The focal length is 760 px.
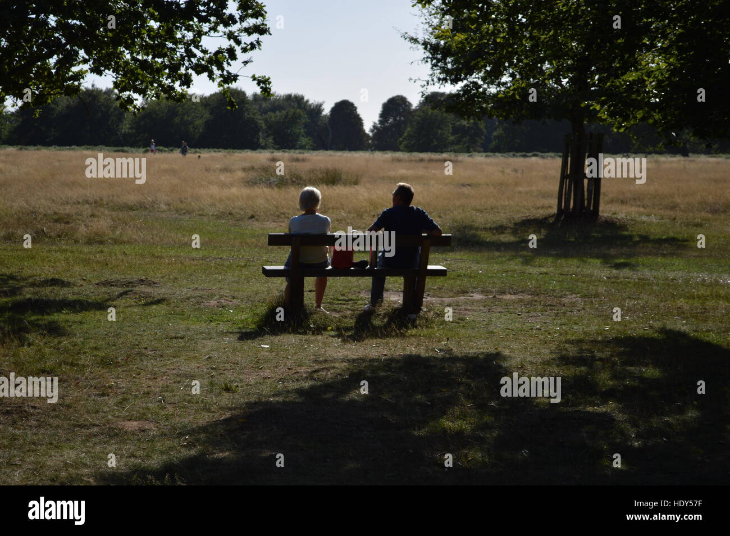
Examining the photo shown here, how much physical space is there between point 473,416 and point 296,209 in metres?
20.0

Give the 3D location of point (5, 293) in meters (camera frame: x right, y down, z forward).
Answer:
(-4.91, 0.35, 10.35)

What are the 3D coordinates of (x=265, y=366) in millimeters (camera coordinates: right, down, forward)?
(-906, 890, 6883)

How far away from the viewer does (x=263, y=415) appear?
5539 millimetres

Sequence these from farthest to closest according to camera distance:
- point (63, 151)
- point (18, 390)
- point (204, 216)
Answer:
point (63, 151) → point (204, 216) → point (18, 390)

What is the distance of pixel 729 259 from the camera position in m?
16.1

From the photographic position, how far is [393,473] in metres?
4.54

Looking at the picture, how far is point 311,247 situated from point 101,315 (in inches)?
104

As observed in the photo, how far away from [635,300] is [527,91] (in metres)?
12.4

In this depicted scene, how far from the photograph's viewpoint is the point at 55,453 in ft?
15.8

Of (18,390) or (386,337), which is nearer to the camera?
(18,390)

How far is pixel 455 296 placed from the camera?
11438 millimetres

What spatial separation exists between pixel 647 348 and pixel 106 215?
16724 mm

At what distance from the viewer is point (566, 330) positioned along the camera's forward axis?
8.88m

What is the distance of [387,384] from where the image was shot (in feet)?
20.8

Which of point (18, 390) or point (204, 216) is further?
point (204, 216)

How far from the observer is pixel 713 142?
10938mm

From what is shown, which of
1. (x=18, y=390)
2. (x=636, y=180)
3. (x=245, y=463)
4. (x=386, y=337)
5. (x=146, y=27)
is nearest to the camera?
(x=245, y=463)

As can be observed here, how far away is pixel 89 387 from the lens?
615 cm

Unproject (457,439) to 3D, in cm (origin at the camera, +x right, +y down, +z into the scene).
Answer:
(62, 115, 510)

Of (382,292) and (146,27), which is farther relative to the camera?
(146,27)

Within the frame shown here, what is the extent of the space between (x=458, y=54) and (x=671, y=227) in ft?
27.5

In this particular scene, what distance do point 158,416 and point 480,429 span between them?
2333 millimetres
